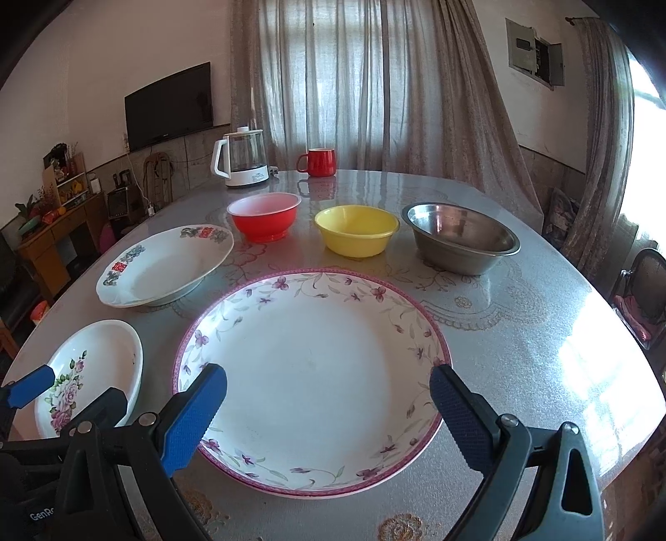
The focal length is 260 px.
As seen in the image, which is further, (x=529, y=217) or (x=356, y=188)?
(x=529, y=217)

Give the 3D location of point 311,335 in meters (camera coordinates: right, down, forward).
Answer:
(-0.014, 0.038, 0.219)

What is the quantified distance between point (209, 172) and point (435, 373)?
2.323 metres

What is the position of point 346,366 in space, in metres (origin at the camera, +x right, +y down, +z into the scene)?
(0.015, 0.058, 0.192)

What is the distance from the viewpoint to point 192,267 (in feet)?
1.008

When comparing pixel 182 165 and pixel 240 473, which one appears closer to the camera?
pixel 240 473

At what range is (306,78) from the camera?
1.347 m

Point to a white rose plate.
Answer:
(91, 370)

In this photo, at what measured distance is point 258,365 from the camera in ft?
0.632

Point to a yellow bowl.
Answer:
(356, 229)

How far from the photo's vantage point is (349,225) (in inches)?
15.09

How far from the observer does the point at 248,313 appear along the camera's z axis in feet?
0.767

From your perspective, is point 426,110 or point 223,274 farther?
point 426,110

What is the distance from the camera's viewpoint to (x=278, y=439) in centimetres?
14.3

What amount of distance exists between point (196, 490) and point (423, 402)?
0.537 feet

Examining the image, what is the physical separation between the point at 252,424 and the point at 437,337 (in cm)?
15.0

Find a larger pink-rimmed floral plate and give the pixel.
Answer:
(312, 374)

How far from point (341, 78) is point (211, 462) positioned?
6.625 ft

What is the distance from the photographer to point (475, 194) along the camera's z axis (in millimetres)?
664

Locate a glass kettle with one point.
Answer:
[241,160]

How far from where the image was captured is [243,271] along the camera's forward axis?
1.023 ft

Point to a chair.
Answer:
(642, 291)

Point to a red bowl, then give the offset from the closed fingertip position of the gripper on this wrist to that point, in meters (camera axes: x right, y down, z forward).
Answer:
(265, 220), offset (-0.086, -0.133, 0.205)
